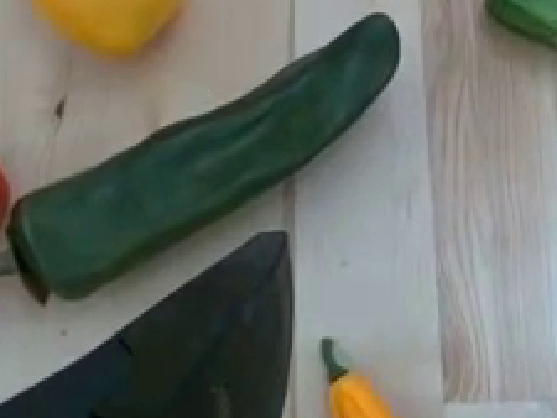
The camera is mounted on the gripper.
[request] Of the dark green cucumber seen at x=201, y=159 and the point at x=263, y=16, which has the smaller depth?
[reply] the dark green cucumber seen at x=201, y=159
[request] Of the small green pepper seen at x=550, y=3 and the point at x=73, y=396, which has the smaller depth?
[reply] the point at x=73, y=396
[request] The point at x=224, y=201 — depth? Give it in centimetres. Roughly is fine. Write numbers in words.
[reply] twenty-three centimetres
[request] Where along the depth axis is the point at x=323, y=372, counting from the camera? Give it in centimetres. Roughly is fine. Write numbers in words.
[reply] twenty-five centimetres
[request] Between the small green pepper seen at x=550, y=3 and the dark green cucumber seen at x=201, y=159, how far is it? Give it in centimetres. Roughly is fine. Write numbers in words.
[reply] twelve centimetres
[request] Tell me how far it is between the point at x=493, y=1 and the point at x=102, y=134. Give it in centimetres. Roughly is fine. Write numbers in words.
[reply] fourteen centimetres
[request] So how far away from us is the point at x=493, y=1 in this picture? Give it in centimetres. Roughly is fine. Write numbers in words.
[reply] twenty-six centimetres
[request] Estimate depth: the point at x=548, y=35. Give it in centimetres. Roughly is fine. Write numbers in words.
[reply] twenty-five centimetres
